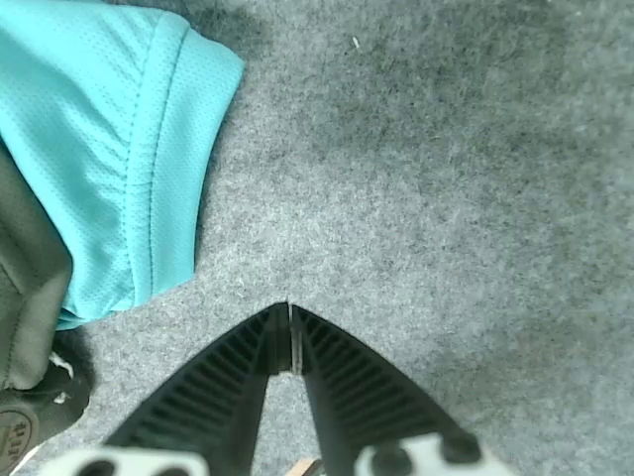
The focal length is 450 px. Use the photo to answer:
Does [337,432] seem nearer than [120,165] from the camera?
Yes

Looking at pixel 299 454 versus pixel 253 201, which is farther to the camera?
pixel 299 454

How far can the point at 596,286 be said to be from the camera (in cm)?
18.9

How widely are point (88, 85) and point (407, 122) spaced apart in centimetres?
10.3

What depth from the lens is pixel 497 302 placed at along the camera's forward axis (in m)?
0.191

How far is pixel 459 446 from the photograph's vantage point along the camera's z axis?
0.076 m

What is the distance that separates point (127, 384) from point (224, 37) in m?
0.155

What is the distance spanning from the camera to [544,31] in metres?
0.152

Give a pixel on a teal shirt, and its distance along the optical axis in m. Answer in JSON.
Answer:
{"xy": [110, 149], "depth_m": 0.131}

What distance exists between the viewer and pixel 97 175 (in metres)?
0.132

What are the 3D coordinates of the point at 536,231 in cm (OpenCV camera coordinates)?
(8.8, -0.3, 18.0)

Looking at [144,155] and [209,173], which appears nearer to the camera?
[144,155]

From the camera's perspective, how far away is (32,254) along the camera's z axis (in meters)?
0.126

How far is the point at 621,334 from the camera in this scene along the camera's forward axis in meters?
0.198

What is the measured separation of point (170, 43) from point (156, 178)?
0.041 m

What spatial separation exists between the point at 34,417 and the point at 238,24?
0.544 ft

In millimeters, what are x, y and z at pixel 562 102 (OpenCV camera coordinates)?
(88, -49, 161)

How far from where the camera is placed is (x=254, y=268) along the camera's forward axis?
0.603ft
